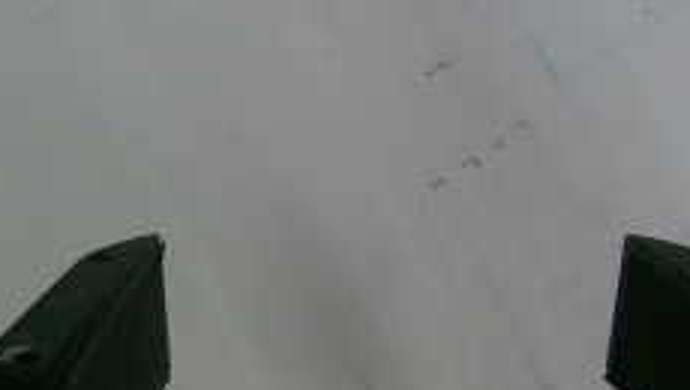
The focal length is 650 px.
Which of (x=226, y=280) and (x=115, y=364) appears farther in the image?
(x=226, y=280)

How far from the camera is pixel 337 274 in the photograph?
0.578 ft

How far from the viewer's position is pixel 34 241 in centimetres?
17.1

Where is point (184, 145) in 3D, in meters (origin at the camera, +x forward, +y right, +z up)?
(0.176, -0.043, 0.013)

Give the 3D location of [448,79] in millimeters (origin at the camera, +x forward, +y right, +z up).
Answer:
(183, 28, 31)

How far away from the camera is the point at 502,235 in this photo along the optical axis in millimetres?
180

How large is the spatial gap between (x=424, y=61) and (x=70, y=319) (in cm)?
13.2

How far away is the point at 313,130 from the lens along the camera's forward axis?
0.179 meters

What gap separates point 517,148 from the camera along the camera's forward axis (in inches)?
7.19

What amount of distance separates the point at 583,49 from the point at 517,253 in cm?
6.0

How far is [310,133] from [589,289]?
0.290ft

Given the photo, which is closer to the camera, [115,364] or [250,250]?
[115,364]

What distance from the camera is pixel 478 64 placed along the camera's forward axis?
7.23 inches

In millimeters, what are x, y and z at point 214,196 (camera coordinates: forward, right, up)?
(175, -35, -1)

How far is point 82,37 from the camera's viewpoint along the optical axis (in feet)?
0.577

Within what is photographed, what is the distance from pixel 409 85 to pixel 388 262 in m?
0.049

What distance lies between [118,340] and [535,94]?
140 millimetres

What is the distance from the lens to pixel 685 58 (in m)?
0.188

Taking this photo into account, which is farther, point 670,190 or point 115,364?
point 670,190

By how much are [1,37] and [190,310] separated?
8.9cm

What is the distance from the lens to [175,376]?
171 millimetres
